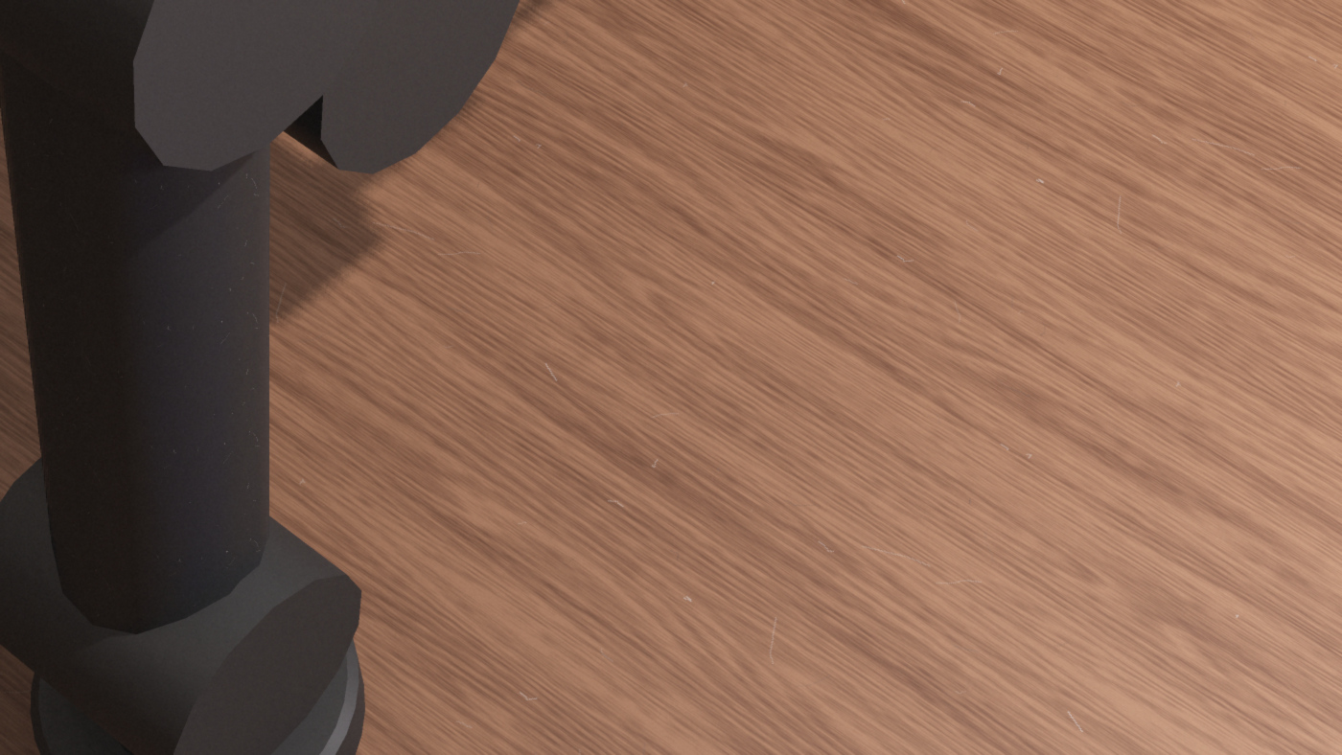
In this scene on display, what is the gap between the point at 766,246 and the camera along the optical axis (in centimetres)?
108.8

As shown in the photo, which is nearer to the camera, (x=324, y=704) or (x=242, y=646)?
(x=242, y=646)

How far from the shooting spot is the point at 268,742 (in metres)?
0.89

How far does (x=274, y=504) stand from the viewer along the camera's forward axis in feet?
3.33

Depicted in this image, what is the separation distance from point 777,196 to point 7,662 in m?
0.40

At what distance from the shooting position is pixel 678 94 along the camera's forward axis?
1133mm

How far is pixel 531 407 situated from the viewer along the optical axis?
1.04 metres

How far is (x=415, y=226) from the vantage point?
1.09 meters

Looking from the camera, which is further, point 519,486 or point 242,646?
point 519,486

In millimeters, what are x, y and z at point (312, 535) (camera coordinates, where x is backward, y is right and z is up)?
(-1008, -151, -66)

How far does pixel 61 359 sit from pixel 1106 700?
461 millimetres

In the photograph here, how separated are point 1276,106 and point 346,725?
53.1 centimetres

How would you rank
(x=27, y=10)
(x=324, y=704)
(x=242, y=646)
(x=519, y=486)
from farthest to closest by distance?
(x=519, y=486) → (x=324, y=704) → (x=242, y=646) → (x=27, y=10)

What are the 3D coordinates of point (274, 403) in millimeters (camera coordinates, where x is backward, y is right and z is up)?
(-1041, -172, -11)

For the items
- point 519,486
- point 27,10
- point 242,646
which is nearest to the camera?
point 27,10

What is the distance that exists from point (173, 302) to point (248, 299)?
0.03 meters

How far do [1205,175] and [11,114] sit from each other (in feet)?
2.06

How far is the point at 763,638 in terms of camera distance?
3.235ft

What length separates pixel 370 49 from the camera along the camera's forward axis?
731mm

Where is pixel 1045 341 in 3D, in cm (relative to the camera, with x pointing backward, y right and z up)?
(-106.4, 16.6, 1.6)

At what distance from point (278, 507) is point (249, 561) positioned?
18.8 cm

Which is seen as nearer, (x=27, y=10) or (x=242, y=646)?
(x=27, y=10)

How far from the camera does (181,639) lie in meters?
0.82
